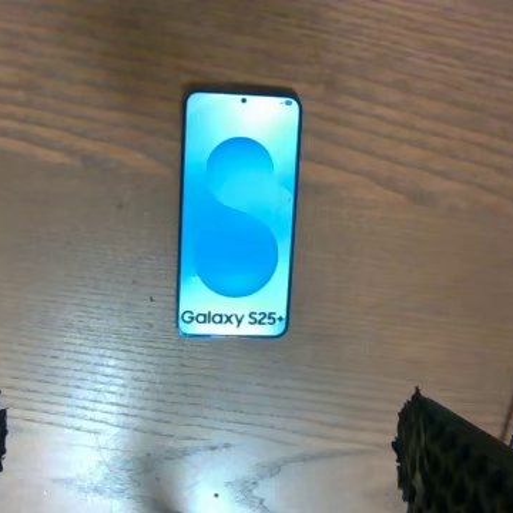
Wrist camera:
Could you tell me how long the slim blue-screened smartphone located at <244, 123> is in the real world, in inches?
6.2 in

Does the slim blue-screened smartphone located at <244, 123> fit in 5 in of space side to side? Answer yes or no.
Yes

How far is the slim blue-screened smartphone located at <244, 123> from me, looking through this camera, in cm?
29.2 cm

